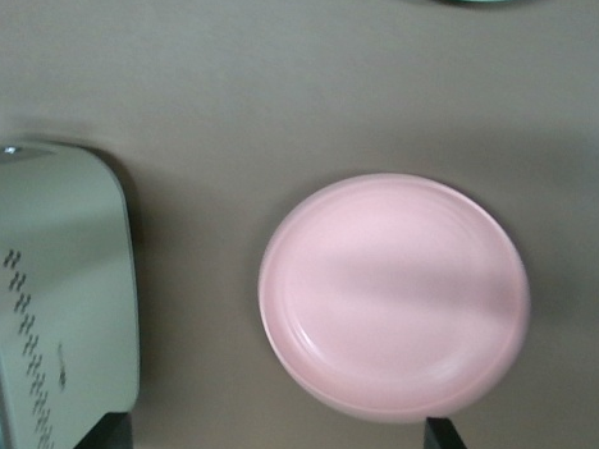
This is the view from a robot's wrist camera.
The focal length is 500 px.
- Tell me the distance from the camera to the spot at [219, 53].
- Approximately 0.372 meters.
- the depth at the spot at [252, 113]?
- Approximately 0.379 meters.
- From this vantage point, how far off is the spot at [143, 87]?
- Approximately 0.388 meters.
